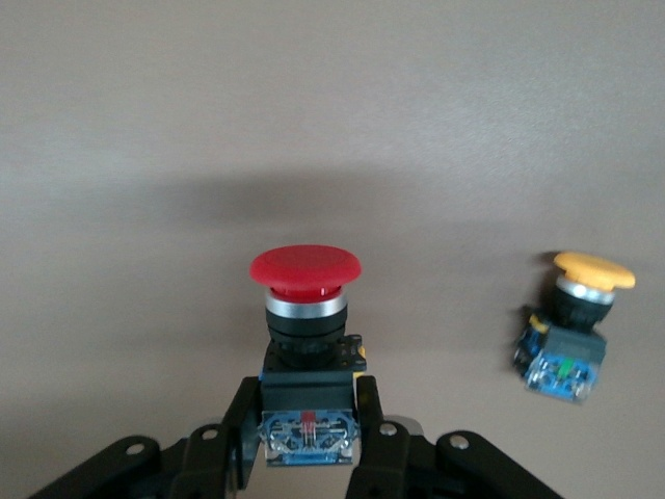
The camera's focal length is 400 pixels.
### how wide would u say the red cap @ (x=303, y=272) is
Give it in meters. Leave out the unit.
0.037

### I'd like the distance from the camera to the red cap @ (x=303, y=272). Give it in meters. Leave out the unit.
0.132

